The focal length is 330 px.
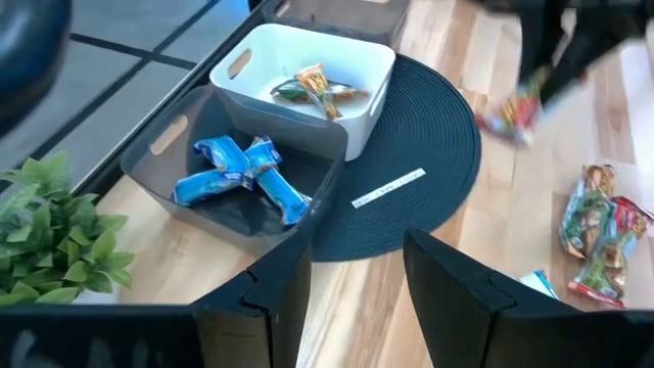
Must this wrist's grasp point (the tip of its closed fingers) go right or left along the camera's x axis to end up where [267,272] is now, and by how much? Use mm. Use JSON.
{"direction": "left", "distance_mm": 24}

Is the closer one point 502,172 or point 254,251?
point 254,251

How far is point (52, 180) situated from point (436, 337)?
0.953 ft

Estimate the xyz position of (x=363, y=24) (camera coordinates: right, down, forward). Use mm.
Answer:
(56, -266, 538)

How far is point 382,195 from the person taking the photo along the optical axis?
376 millimetres

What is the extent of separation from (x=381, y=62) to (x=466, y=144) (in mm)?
148

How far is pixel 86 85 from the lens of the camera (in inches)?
75.66

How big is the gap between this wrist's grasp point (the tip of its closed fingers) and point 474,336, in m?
0.050

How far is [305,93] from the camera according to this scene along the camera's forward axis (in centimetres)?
43.7

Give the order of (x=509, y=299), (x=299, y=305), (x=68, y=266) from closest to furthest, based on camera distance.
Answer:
(x=509, y=299)
(x=299, y=305)
(x=68, y=266)

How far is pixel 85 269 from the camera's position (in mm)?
228

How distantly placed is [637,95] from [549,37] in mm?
328

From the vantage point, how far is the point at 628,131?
0.420 m

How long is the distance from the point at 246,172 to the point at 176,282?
0.428 ft

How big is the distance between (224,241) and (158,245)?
71mm

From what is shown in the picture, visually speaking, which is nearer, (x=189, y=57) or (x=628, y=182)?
(x=628, y=182)

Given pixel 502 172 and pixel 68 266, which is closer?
pixel 68 266

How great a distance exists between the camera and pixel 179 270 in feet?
1.100

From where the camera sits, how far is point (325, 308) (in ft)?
1.015

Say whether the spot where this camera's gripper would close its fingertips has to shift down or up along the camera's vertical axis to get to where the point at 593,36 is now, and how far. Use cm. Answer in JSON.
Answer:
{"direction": "up", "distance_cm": 12.5}

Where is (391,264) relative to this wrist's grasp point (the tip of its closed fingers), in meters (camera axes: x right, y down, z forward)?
(0.053, 0.058, 0.222)

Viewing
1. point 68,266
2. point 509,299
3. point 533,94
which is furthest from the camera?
point 533,94

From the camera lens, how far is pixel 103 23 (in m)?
2.337

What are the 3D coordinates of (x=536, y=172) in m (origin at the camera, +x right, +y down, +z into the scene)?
(0.246, -0.018, 0.389)

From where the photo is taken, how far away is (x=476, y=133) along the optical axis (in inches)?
16.80

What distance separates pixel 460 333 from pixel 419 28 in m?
0.608

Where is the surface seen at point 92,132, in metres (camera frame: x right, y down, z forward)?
(-1.222, -0.284, 1.693)
